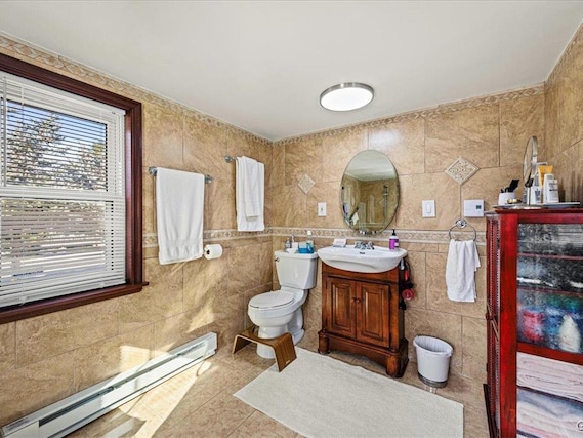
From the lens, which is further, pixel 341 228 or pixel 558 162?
pixel 341 228

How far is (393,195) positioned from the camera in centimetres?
228

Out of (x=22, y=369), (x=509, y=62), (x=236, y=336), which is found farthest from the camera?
(x=236, y=336)

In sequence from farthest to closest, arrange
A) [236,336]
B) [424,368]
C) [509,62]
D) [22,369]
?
1. [236,336]
2. [424,368]
3. [509,62]
4. [22,369]

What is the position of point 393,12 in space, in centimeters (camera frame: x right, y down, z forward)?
(46, -92, 117)

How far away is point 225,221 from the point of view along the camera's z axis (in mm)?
2471

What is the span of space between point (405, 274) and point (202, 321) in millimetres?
1766

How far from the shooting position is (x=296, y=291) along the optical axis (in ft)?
8.38

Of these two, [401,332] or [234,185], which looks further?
[234,185]

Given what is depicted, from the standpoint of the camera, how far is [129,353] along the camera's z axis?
174 cm

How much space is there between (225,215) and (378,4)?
1915 mm

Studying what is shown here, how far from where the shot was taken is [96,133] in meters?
1.64

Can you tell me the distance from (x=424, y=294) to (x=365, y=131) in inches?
59.9

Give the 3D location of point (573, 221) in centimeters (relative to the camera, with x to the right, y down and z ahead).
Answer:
(108, 1, 102)

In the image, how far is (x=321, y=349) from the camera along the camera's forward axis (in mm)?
2334

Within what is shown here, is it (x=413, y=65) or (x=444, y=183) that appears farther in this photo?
(x=444, y=183)

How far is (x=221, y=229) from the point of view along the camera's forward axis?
2424mm

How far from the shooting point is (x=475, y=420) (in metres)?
1.62

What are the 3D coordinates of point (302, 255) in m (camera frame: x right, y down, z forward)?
(0.10, 0.36, 2.50)

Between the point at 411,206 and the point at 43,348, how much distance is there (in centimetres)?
266

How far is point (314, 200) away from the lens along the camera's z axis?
2721 millimetres

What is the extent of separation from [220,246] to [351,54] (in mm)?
1737

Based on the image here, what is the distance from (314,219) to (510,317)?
1.79 metres
